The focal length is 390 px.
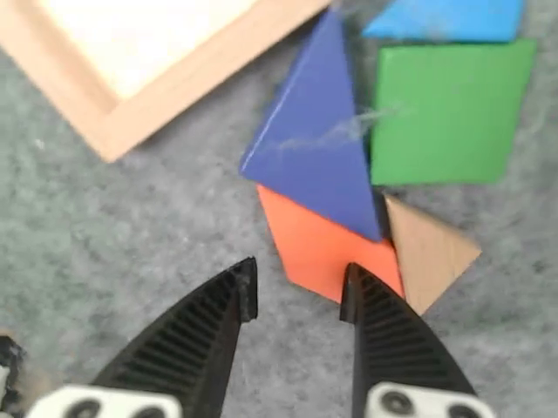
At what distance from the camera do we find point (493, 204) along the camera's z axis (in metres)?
0.116

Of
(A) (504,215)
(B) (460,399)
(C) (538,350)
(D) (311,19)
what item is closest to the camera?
(B) (460,399)

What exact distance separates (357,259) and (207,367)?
5.4 centimetres

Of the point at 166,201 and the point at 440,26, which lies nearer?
the point at 440,26

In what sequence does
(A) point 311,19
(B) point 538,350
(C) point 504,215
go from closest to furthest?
1. (A) point 311,19
2. (C) point 504,215
3. (B) point 538,350

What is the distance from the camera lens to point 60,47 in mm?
96

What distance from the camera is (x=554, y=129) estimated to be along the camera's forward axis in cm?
10.5

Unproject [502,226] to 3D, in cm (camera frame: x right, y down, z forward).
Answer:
(6.8, 0.7, 11.9)

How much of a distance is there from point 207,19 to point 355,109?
0.042m

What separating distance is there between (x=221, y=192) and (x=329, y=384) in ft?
0.287

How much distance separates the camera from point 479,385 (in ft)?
0.488

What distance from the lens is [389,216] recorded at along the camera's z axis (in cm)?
11.0

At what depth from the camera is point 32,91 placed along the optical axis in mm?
108

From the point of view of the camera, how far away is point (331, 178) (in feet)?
0.346

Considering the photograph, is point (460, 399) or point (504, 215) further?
point (504, 215)

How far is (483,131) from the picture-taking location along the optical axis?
3.86 inches

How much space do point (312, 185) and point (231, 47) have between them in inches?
1.58

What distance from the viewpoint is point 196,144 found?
0.368 ft

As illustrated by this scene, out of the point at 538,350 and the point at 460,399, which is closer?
the point at 460,399

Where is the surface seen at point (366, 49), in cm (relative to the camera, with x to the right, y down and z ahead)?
(2.2, -3.8, 9.7)

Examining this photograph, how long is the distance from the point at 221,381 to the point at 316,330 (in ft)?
0.175

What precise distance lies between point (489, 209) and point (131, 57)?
0.354 ft

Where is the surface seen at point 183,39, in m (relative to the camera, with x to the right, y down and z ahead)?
(-0.022, -0.040, 0.097)
